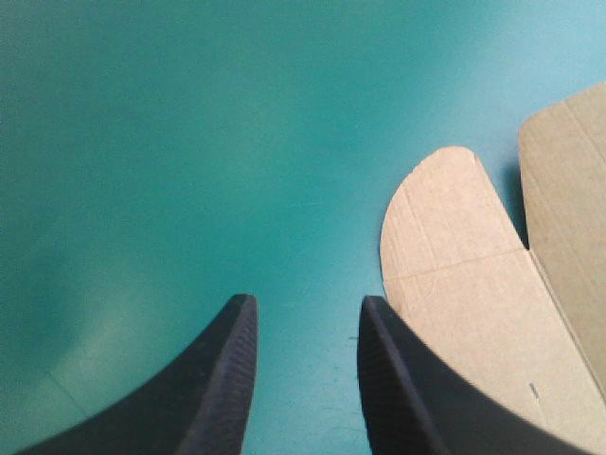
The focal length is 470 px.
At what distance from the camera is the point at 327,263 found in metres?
0.34

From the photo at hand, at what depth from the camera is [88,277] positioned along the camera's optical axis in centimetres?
35.3

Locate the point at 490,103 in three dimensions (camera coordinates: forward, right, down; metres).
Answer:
(0.406, 0.162, -0.088)

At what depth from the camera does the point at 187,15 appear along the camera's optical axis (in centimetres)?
49.8

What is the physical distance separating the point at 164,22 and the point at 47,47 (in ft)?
0.40

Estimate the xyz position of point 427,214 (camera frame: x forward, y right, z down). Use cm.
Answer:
(33.9, 9.1, 0.7)

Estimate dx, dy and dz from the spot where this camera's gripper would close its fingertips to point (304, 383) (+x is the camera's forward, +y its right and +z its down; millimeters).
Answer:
(179, 0, 82)

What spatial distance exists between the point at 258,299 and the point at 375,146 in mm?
159

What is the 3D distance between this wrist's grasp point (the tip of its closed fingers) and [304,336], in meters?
0.20

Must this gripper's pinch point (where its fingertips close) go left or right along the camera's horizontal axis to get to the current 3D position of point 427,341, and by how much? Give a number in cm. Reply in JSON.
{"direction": "right", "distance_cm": 7.9}

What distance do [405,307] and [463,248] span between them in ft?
0.19

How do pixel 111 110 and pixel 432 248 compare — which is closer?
pixel 432 248

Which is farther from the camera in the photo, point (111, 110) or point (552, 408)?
point (111, 110)

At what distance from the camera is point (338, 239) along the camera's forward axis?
0.35 metres

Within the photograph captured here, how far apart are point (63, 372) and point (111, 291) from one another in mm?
60

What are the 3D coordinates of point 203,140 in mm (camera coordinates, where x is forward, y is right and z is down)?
(411, -87, -57)

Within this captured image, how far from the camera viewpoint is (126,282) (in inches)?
13.70

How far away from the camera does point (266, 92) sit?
1.422 feet

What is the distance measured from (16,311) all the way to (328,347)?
0.751ft

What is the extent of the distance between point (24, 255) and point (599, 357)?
411mm

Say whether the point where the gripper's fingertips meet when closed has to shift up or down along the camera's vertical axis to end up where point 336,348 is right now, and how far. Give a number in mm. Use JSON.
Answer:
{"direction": "down", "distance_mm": 62}

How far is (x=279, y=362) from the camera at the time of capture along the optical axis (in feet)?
1.01

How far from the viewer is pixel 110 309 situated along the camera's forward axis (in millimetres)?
338

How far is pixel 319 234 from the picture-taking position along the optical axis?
353mm
